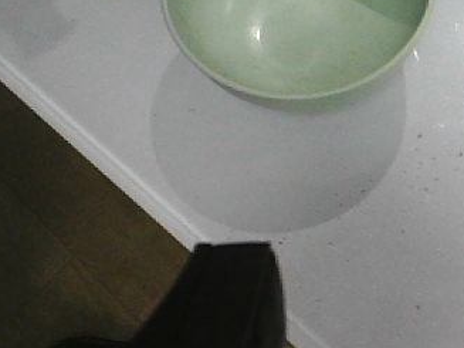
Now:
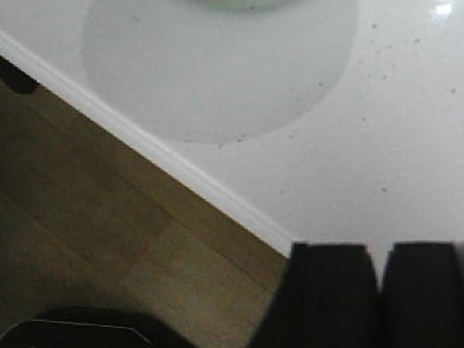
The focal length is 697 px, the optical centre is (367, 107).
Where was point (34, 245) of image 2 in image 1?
[60, 271]
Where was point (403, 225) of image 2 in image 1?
[435, 344]
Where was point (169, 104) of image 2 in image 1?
[216, 199]
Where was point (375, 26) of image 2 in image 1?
[420, 136]
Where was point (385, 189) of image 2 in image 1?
[419, 305]
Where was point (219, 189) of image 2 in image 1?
hidden
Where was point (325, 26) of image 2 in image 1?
[372, 132]
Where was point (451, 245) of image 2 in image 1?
on the gripper
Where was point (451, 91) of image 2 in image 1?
out of view
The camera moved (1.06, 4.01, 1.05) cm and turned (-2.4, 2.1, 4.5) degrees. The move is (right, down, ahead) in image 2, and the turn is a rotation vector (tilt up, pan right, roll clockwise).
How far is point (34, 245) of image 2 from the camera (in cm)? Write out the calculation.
In image 1: (60, 271)
Lens distortion: small
With the camera's turn undone = (60, 271) rotated by (2.4, -2.1, -4.5) degrees = (45, 268)
Disparity in y = 268 - 245 = 23 px
Pixels from centre = 268 - 107 = 161 px
Depth = (focal length * move down - pixels from centre * move ahead) / disparity = (697 * 4.01 - 161 * 1.05) / 23 = (2794.97 - 169.05) / 23 = 2625.92 / 23 = 114.2 cm
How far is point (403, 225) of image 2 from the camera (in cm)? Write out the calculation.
In image 1: (435, 344)
Lens distortion: small
With the camera's turn undone = (435, 344) rotated by (2.4, -2.1, -4.5) degrees = (426, 306)
Disparity in y = 306 - 225 = 81 px
Pixels from centre = 306 - 107 = 199 px
Depth = (focal length * move down - pixels from centre * move ahead) / disparity = (697 * 4.01 - 199 * 1.05) / 81 = (2794.97 - 208.95) / 81 = 2586.02 / 81 = 31.9 cm
